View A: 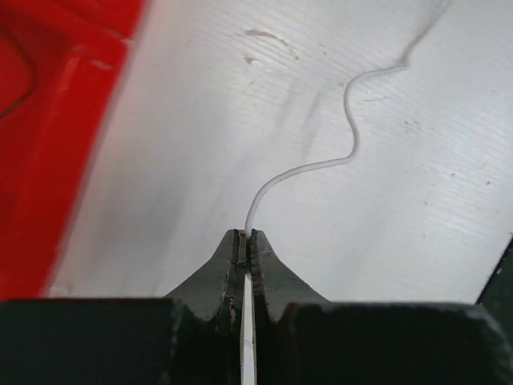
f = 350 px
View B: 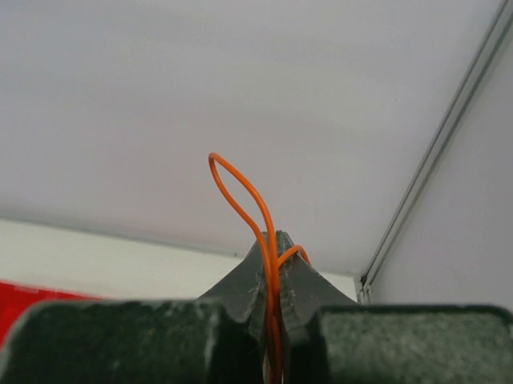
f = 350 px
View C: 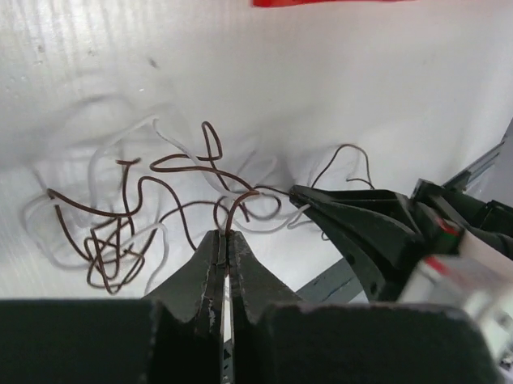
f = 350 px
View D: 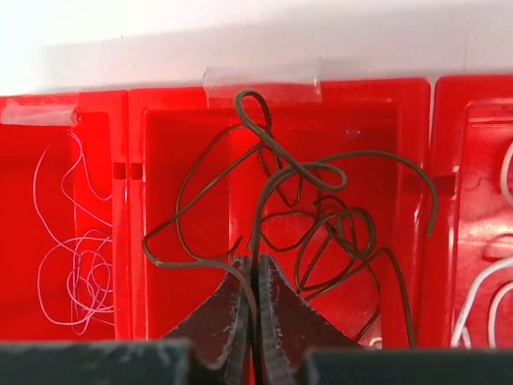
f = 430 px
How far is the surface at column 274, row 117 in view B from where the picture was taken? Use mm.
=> 704
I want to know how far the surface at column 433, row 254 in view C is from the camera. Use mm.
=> 201
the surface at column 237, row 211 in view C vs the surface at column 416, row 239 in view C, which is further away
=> surface at column 237, row 211 in view C
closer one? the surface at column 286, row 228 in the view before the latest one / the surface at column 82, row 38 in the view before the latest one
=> surface at column 82, row 38 in the view before the latest one
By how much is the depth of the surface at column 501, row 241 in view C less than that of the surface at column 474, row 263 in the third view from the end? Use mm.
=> 336
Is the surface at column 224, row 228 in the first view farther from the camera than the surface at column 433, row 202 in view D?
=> yes
